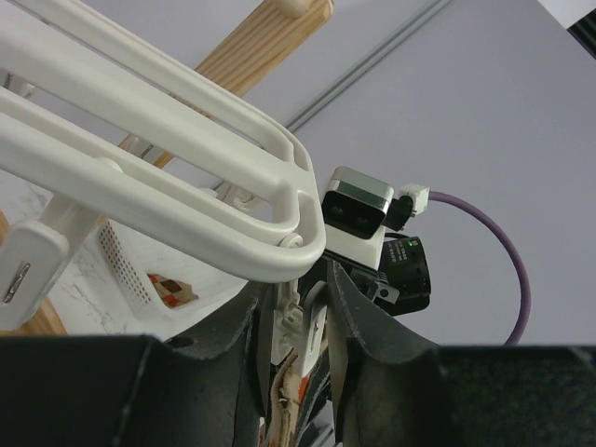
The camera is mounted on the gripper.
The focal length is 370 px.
Question: In three-dimensional space, how far apart are the spot at pixel (411,46) and the spot at pixel (130,206)? Measure in centimetres.
Answer: Around 94.6 centimetres, point to point.

Question: I'd like to know the distance between the spot at pixel (467,194) and the spot at pixel (404,209). Measure in centimetres.
Answer: I'd say 66.0 centimetres.

Question: How far away does the spot at pixel (404,209) sit from the point where this was shot? Measure in centimetres.
Answer: The spot at pixel (404,209) sits about 24.5 centimetres away.

Question: camera to the spot at pixel (578,201) distance pls
Measure in centimetres.
Answer: 74.3 centimetres.

Question: Say how far the spot at pixel (114,311) is from the spot at pixel (578,201). Measure in centimetres.
Answer: About 93.1 centimetres.

Question: Camera-to-spot at pixel (130,206) range? Measure in centimetres.
Answer: Depth: 9.9 centimetres.

